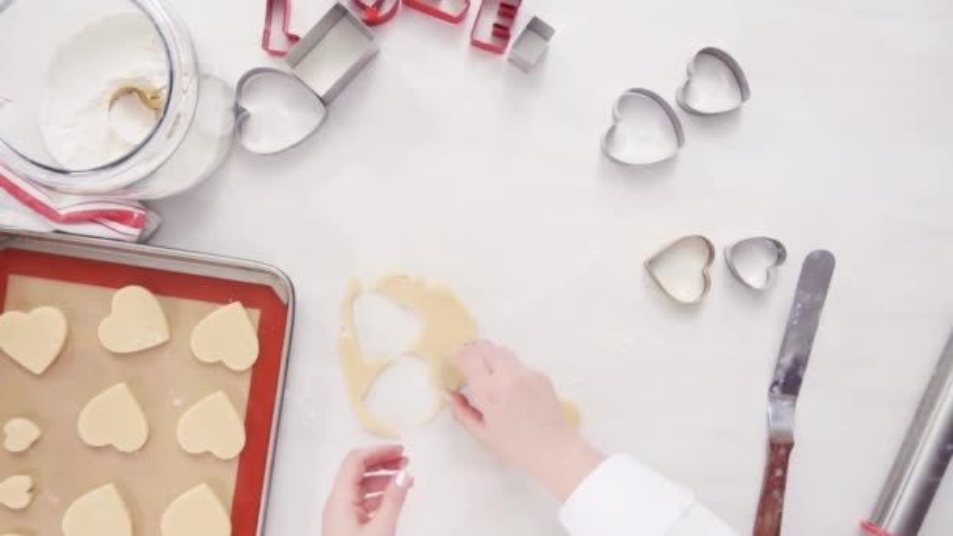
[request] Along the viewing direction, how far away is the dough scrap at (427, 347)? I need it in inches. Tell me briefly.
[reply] In this image, the depth of the dough scrap at (427, 347) is roughly 40.4 inches.
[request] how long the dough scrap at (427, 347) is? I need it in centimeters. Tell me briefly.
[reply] The true length of the dough scrap at (427, 347), not its pixel size, is 20.3 centimeters.
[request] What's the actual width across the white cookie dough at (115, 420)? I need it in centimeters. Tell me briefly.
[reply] The estimated width of the white cookie dough at (115, 420) is 5.5 centimeters.
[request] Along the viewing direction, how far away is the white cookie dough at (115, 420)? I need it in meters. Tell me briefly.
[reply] From the lens, the white cookie dough at (115, 420) is about 0.995 meters away.
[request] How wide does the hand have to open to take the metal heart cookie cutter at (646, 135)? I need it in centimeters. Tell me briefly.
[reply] The width across the metal heart cookie cutter at (646, 135) works out to 6.4 centimeters.
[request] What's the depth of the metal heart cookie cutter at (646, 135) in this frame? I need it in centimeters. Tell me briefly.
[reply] The camera sees the metal heart cookie cutter at (646, 135) at a depth of 104.1 centimeters.
